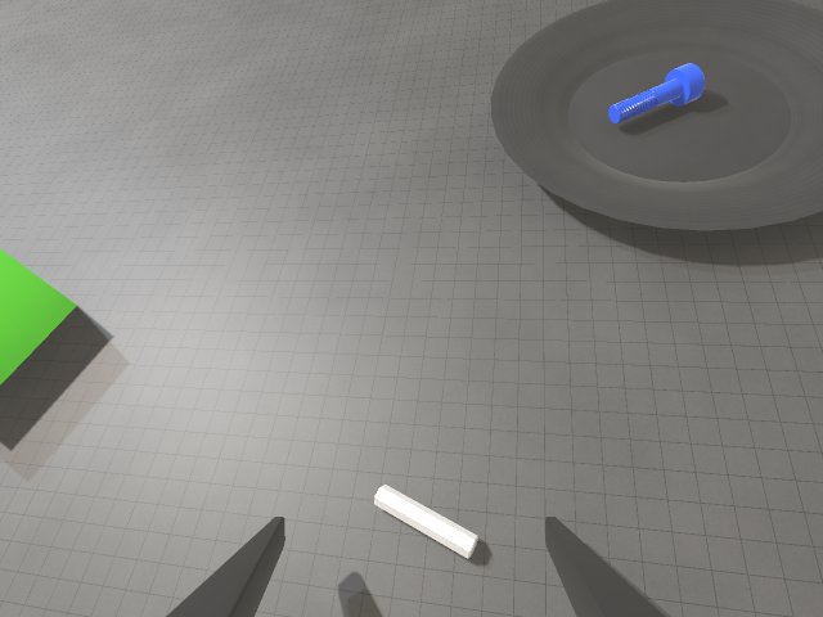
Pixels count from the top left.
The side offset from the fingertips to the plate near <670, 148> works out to 0.105 m to the right.
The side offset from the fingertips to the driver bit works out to 0.003 m to the right.
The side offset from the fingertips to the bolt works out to 0.108 m to the right.
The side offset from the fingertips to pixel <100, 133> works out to 0.187 m to the left.
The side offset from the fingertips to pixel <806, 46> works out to 0.166 m to the right.
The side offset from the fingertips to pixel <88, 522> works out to 0.109 m to the left.
